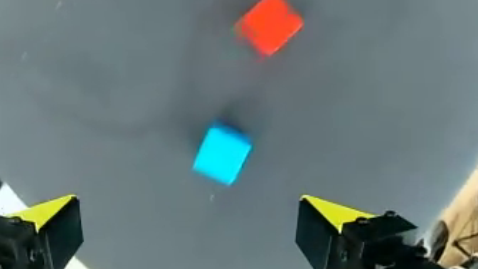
Estimate the camera's range to the red cube at [271, 23].
1. 33.6 centimetres 2. 59.9 centimetres 3. 106.9 centimetres 4. 18.8 centimetres
Answer: 4.
Does the blue cube at [224, 151] have a width larger than 8 centimetres?
1. No 2. Yes
Answer: 1.
